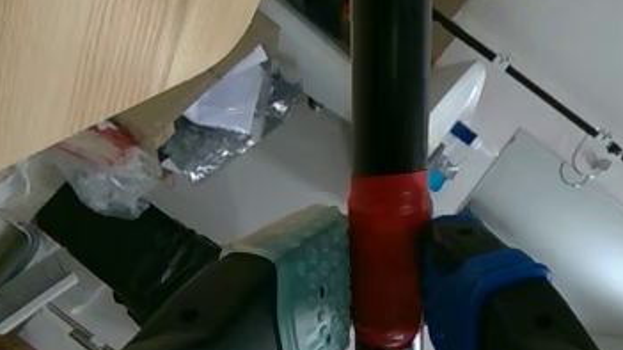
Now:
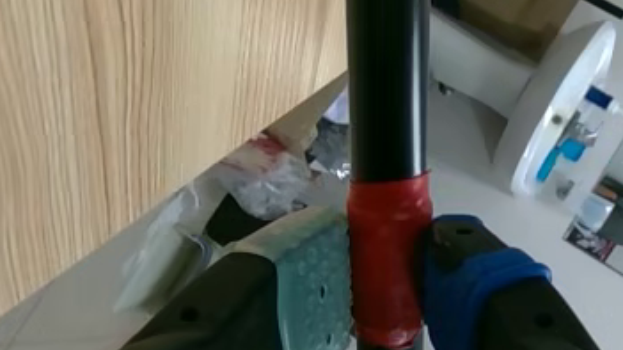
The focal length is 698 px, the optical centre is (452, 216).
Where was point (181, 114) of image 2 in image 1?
[12, 91]
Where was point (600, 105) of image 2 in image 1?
[464, 141]
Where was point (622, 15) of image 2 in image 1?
[492, 57]
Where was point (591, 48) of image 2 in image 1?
[462, 85]
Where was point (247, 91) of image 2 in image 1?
[90, 78]
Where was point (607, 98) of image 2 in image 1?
[472, 135]
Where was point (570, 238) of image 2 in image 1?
hidden
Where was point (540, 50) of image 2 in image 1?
hidden
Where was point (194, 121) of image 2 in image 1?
[25, 101]
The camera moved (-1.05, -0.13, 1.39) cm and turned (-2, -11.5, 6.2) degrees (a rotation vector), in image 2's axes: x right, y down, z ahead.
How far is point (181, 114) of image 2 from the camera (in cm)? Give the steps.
Match in image 1: (12, 91)
Lens distortion: too large to triangulate
Estimated depth: about 32.3 cm
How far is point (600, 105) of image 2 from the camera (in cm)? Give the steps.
Match in image 1: (464, 141)
Lens distortion: small
With the camera's turn undone = (464, 141) rotated by (2, 11.5, -6.2) degrees = (597, 106)
Shift in x = 597 - 600 = -3 px, too small to triangulate
Estimated depth: about 228.4 cm
